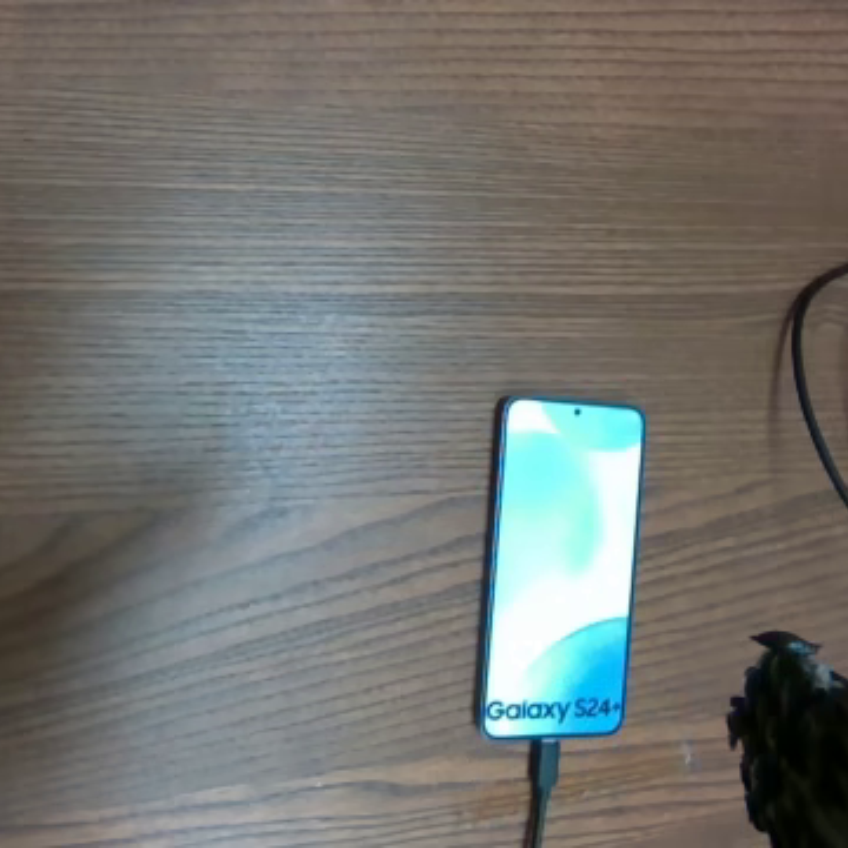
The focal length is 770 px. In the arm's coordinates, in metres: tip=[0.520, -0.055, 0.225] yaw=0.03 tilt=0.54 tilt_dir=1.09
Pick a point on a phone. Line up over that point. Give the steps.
Phone: at (568, 472)
Spot straight below the gripper: (164, 510)
Gap right in the image: about 0.183 m
Gap up in the image: about 0.016 m
Image right, in the arm's axes = (cos(yaw), sin(yaw)) = (cos(0.03), sin(0.03)) = (1.000, 0.030)
Image up, in the arm's axes = (-sin(yaw), cos(yaw)) = (-0.030, 1.000)
Move = gap right * image right + gap up * image up = 0.183 * (1.000, 0.030) + 0.016 * (-0.030, 1.000) = (0.183, 0.021) m
Goal = tip + move = (0.520, -0.055) + (0.183, 0.021) = (0.703, -0.034) m
Length of the move = sqrt(0.183^2 + 0.021^2) = 0.184 m
Lined up before moving (within 0.02 m)? 0.184 >= 0.02, so no
